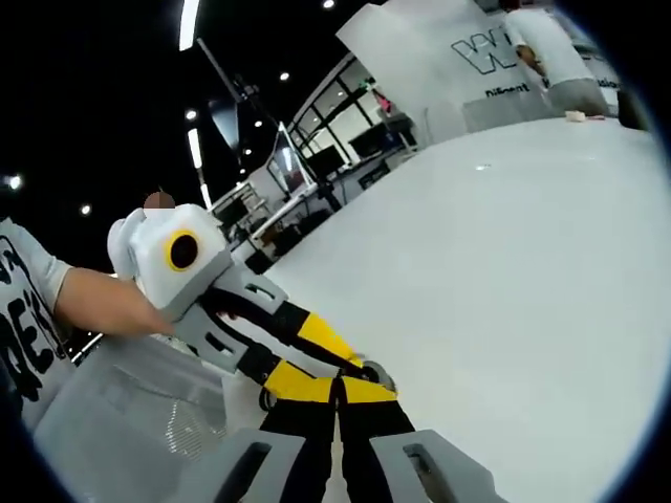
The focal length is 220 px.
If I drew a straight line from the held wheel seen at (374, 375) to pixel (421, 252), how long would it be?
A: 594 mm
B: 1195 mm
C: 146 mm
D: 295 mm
C
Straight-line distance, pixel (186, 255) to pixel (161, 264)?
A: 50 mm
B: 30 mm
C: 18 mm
C
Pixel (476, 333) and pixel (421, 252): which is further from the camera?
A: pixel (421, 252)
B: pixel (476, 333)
A
